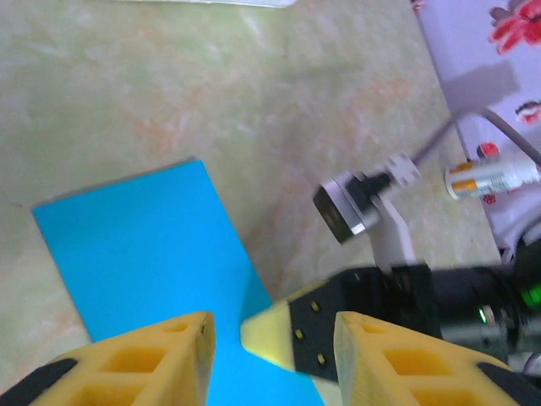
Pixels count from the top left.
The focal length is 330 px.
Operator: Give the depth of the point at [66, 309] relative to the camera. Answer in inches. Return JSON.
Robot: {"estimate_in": 6.3}
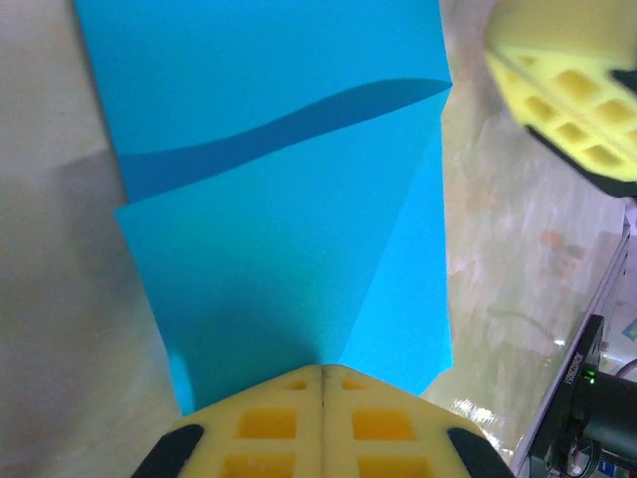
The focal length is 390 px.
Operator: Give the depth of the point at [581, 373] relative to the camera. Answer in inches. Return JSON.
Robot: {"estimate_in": 13.6}
